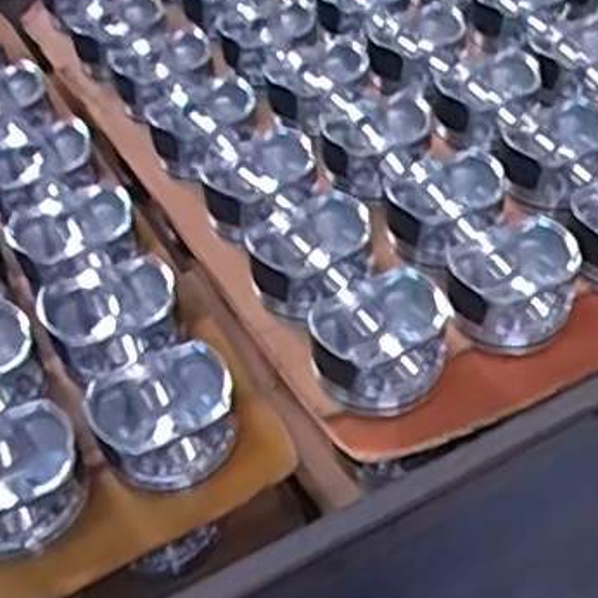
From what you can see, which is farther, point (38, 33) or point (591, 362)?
point (38, 33)

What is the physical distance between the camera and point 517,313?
1.909 ft

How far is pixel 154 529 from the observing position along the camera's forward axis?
1.805ft

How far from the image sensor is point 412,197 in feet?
2.190

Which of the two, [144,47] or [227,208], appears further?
[144,47]

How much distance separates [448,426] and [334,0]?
1.438 ft

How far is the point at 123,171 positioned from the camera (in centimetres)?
82.5

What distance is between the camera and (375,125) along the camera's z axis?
74.3 cm

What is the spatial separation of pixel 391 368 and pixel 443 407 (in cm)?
5.4

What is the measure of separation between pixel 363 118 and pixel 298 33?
0.432 ft

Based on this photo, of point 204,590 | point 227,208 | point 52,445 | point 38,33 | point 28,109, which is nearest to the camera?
point 204,590

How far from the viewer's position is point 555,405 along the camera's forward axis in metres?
0.557

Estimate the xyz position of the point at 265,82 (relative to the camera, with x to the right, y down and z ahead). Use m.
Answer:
(-0.026, -0.172, 0.777)

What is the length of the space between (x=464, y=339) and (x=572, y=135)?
203 mm

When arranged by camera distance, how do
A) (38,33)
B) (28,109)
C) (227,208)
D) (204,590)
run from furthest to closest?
1. (38,33)
2. (28,109)
3. (227,208)
4. (204,590)

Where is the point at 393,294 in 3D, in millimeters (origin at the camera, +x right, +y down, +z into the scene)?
(59, -3, 596)

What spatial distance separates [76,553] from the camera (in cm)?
53.9

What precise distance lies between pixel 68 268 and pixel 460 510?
0.964 feet

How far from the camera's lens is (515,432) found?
549mm

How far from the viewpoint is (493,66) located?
2.467ft

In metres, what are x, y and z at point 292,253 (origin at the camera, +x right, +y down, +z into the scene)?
(-0.004, -0.031, 0.649)

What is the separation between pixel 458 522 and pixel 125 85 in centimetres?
45.6

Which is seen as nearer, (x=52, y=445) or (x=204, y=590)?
(x=204, y=590)
